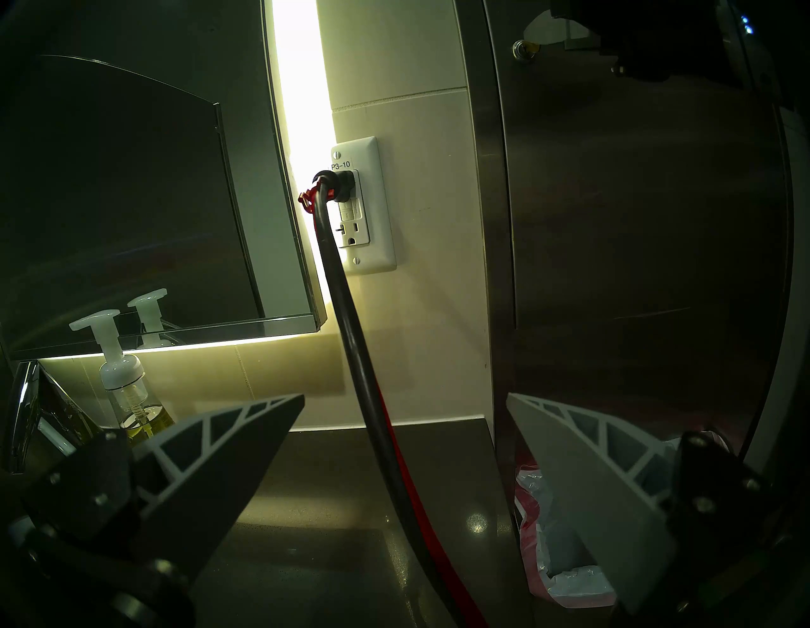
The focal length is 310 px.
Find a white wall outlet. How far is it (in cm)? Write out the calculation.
Location: (361, 223)
Endpoints: (348, 142), (368, 273)
Size in pixels = √((368 - 348)² + (273 - 142)²) = 133 px
Actual size ≈ 12.1 cm
Depth = focal length · actual size / size in pixels = 310 · 12.1 / 133 = 28.2 cm
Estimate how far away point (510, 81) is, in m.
0.238
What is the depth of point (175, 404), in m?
0.378
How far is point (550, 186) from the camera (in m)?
0.265
